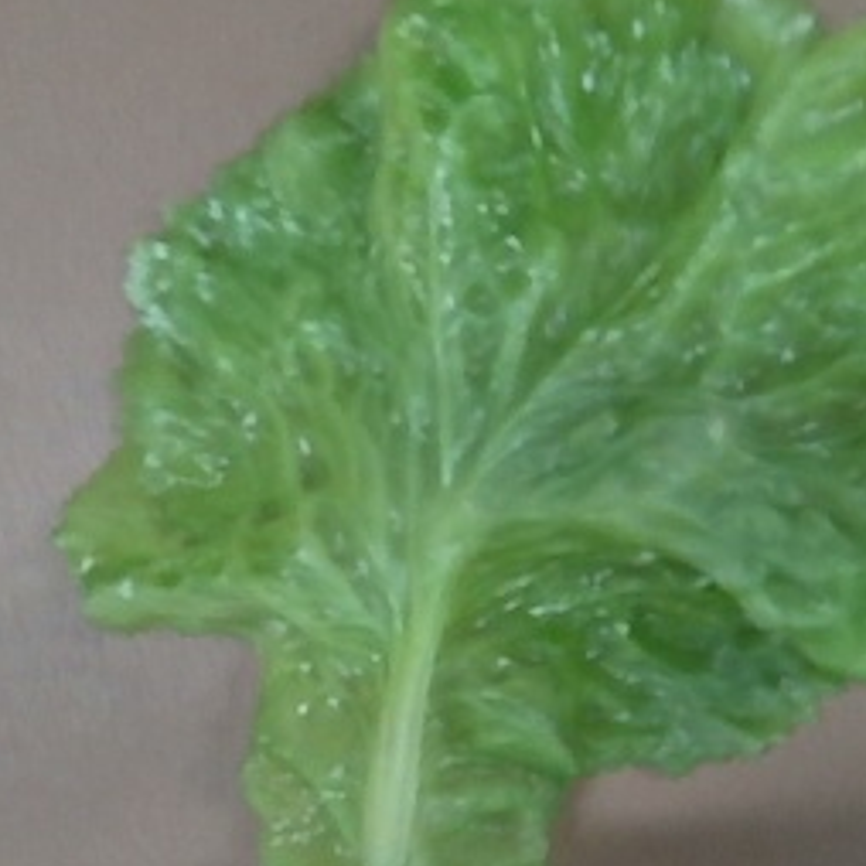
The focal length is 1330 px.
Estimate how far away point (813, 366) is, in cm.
15.6
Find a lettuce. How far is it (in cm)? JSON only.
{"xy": [605, 386], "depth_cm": 15.3}
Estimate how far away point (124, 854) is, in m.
0.193
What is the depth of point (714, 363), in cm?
15.4
